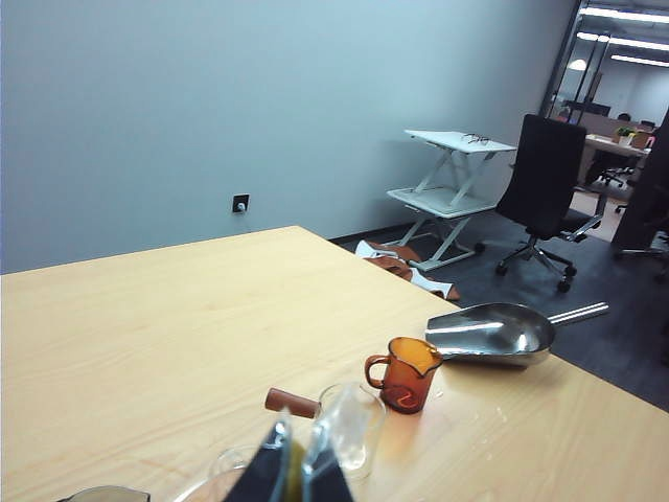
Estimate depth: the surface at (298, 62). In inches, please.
85.0
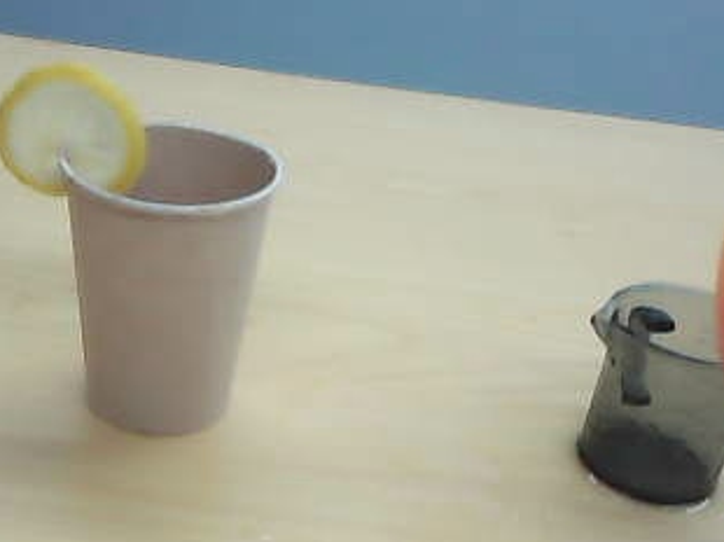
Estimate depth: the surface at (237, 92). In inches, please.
28.9
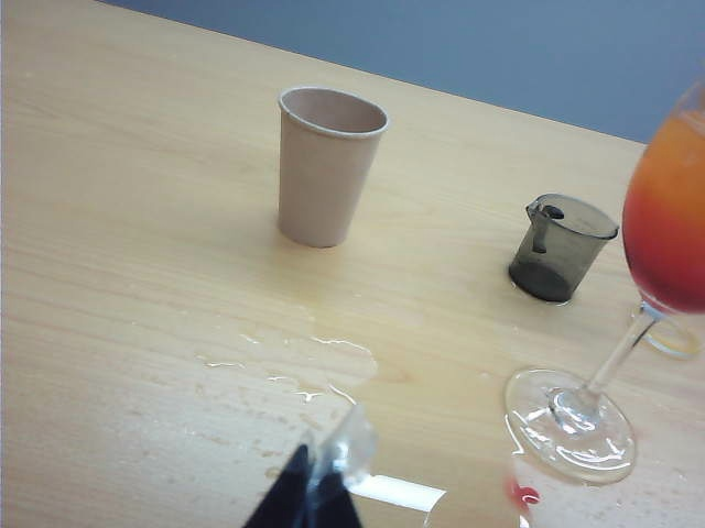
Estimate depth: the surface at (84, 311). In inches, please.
10.5
